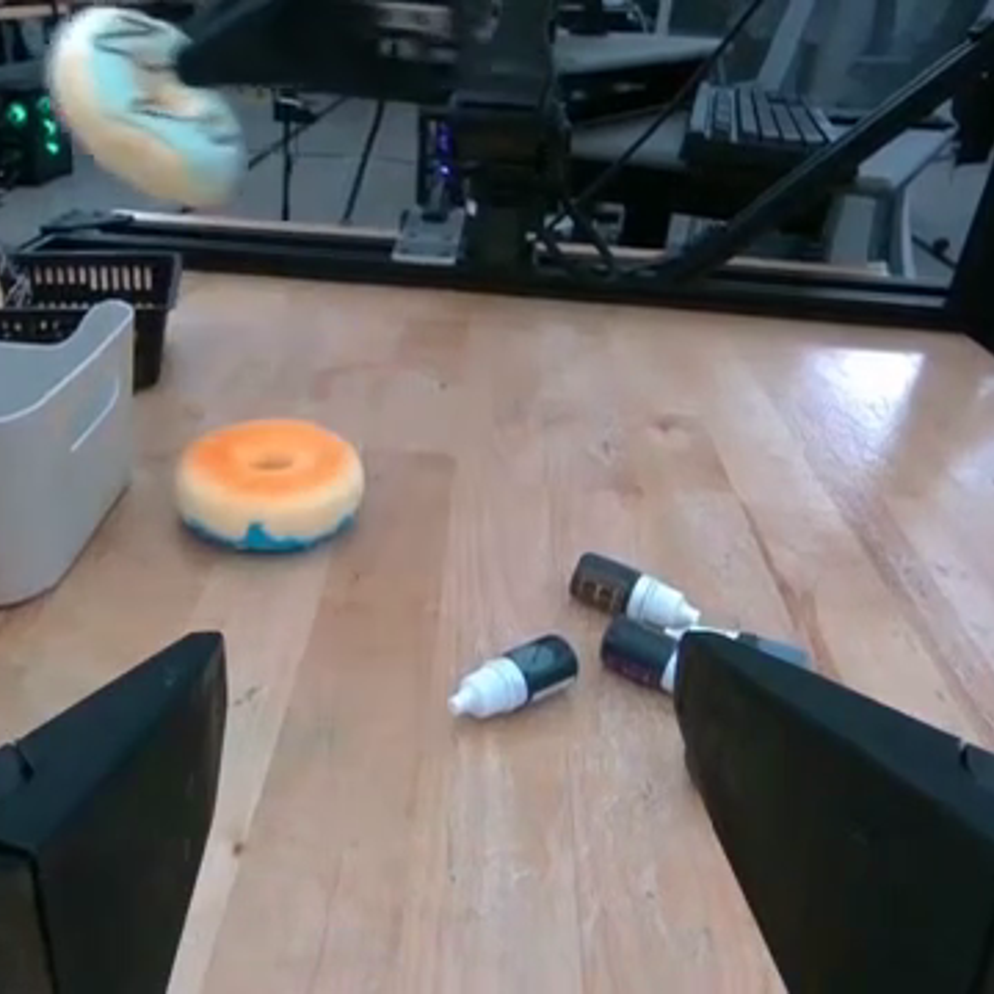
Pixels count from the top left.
Question: width check, the donut at [269, 479] vs 20 centimeters: is it wider
Return a boolean.
Answer: false

Question: Which of these is closer to the viewer: the donut at [269, 479] or the black basket?
Answer: The donut is closer.

